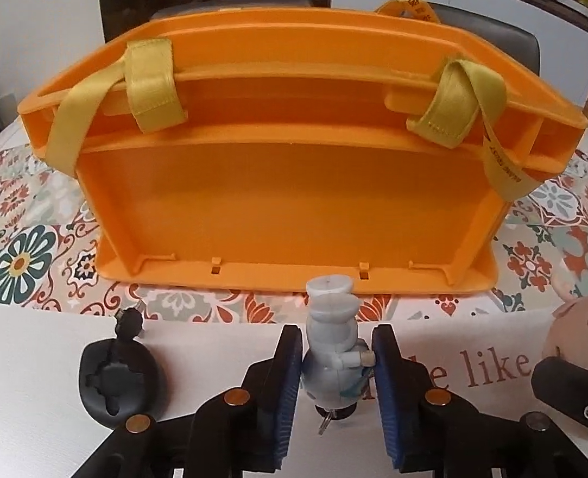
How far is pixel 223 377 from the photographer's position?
0.179 metres

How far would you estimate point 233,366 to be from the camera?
0.605 feet

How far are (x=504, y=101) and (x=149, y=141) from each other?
0.146m

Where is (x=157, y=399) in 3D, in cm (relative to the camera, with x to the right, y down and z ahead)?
(-7.5, 8.4, 15.3)

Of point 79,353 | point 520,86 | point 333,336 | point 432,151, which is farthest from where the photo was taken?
point 79,353

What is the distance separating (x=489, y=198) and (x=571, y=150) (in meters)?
0.054

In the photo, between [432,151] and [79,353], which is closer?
[432,151]

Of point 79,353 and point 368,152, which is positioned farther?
point 79,353

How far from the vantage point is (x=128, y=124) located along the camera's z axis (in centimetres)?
13.3

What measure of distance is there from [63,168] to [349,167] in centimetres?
14.6

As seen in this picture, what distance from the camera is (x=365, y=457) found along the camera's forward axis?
0.478 ft

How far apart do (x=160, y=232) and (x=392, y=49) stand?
23.4 centimetres

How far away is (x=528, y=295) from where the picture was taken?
8.25 inches

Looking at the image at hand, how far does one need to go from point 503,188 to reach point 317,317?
102 mm

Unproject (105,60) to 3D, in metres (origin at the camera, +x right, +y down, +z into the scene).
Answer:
(-0.134, -0.122, 0.179)

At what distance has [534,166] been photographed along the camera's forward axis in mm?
124

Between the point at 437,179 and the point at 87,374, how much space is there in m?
0.215

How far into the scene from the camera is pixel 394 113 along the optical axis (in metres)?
0.122

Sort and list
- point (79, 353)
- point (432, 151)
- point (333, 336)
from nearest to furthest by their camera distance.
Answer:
point (333, 336) < point (432, 151) < point (79, 353)

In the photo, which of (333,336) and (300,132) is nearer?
(333,336)

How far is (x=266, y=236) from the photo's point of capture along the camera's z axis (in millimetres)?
195

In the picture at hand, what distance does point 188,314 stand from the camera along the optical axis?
0.208m

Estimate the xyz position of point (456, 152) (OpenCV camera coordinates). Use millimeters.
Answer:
(67, -37, 125)
